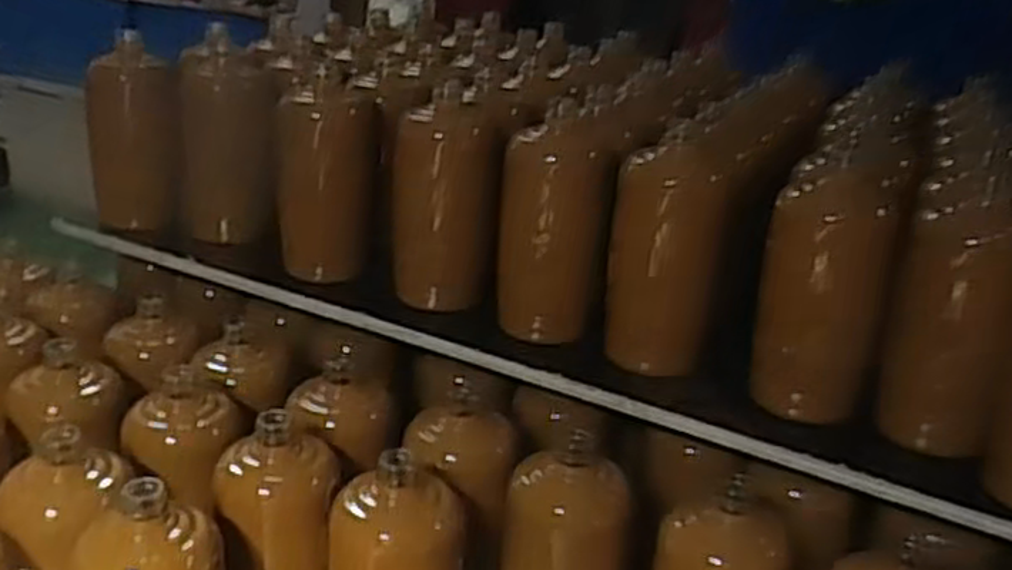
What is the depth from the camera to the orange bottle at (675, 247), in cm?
78.7
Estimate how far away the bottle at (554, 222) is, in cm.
82.7
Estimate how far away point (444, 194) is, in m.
0.812
